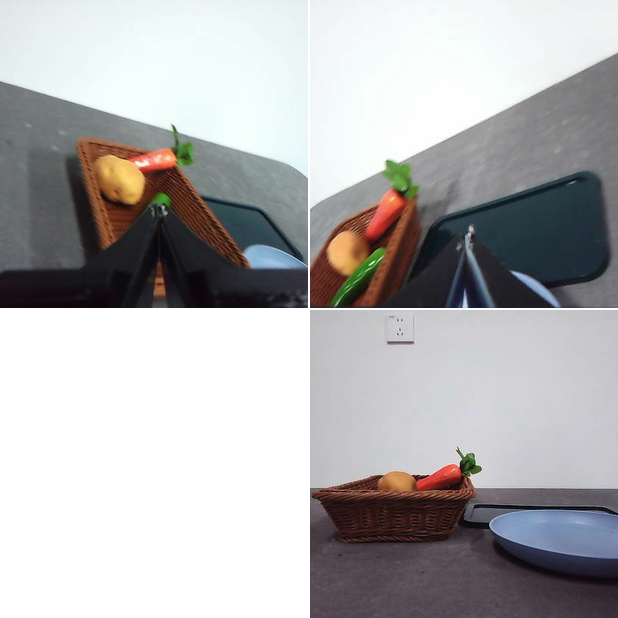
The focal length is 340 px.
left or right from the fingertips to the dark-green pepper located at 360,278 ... left
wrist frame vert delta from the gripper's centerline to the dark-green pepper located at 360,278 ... down: 238 mm
